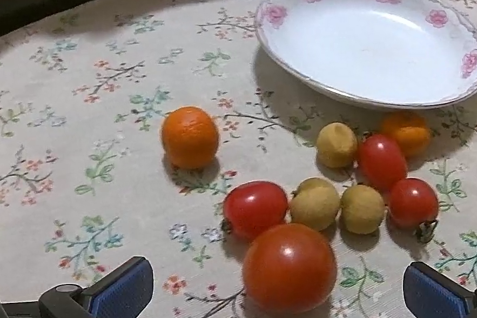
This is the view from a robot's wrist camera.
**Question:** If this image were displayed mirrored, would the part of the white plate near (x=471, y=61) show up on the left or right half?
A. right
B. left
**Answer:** B

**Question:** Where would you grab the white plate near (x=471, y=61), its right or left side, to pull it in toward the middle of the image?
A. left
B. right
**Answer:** A

